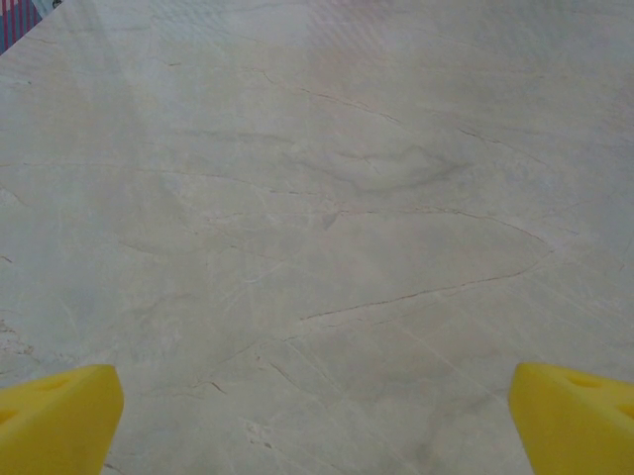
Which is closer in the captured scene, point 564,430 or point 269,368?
point 564,430

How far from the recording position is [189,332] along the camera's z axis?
0.154m

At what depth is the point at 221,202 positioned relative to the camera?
19.5 centimetres

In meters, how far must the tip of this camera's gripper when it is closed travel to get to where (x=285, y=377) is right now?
0.054

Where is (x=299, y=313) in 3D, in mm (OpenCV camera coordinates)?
(-5, 30, 159)

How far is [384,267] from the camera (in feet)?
0.561

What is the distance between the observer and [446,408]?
136 millimetres

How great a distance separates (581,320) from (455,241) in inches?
2.28

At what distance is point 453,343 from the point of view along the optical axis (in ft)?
0.492

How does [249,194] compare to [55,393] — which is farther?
[249,194]

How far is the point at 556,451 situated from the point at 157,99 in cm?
26.1

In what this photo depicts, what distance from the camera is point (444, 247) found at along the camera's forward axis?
17.7 cm

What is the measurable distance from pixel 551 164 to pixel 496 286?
0.298 feet

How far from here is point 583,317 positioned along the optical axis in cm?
15.6

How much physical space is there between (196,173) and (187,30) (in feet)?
0.541

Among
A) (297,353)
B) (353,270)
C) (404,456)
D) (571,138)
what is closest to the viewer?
(404,456)

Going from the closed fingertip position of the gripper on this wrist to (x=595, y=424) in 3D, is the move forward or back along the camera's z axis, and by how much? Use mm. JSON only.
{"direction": "back", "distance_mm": 26}

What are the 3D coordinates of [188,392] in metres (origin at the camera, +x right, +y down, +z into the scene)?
(-0.044, 0.056, 0.140)

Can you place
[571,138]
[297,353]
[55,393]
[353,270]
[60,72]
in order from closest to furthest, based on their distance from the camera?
[55,393] < [297,353] < [353,270] < [571,138] < [60,72]

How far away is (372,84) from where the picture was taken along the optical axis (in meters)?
0.256

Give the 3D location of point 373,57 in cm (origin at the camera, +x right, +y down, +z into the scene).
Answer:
(4.5, -12.9, 27.5)

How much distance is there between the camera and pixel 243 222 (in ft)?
0.614

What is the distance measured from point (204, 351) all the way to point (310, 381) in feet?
0.138

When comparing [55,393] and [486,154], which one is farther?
[486,154]

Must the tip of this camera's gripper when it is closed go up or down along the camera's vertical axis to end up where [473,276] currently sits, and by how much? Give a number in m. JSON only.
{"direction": "up", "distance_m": 0.019}

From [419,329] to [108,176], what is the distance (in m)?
0.174

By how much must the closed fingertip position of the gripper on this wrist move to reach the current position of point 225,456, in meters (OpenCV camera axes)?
(-0.029, 0.037, 0.035)
